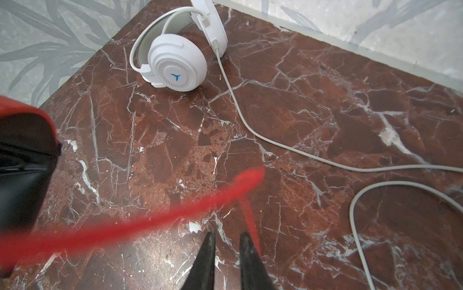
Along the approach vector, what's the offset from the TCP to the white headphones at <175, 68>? 23.3 centimeters
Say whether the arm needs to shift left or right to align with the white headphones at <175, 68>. left
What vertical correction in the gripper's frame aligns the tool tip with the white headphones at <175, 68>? up by 7.4 centimeters
